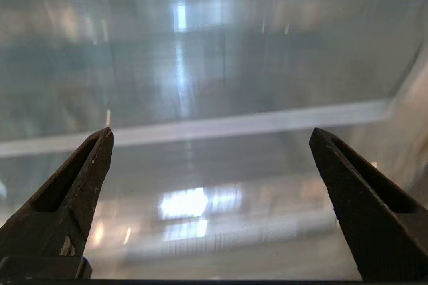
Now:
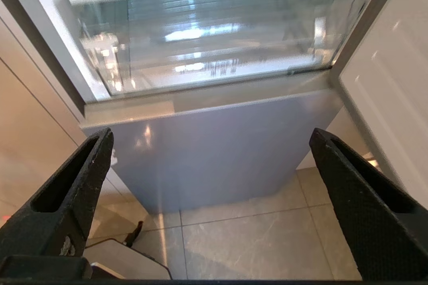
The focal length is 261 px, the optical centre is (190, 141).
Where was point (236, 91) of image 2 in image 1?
[219, 254]
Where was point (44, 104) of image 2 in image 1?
out of view
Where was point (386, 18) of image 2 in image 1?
out of view
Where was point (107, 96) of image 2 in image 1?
hidden
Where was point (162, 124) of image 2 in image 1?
out of view
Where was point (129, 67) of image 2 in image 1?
hidden
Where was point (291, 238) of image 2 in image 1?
out of view
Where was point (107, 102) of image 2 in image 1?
hidden
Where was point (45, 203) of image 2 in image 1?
on the gripper
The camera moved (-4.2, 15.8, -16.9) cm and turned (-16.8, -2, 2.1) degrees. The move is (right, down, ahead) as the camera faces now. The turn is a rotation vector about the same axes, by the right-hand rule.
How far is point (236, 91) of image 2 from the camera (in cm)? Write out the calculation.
Same point in image 1: (219, 254)
Lens distortion: small
Corrected for the turn = (219, 254) rotated by (16.8, 2, -2.1) degrees = (228, 170)
Parallax in y = 170 - 91 = 79 px
Pixels from centre = 170 - 141 = 29 px
Depth = (focal length * move down - pixels from centre * move ahead) / parallax = (261 * 15.8 - 29 * (-16.9)) / 79 = (4123.8 - (-490.1)) / 79 = 4613.9 / 79 = 58.4 cm
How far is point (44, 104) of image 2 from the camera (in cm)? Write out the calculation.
Same point in image 1: out of view, so can't triangulate
Estimated depth ~ 57.9 cm
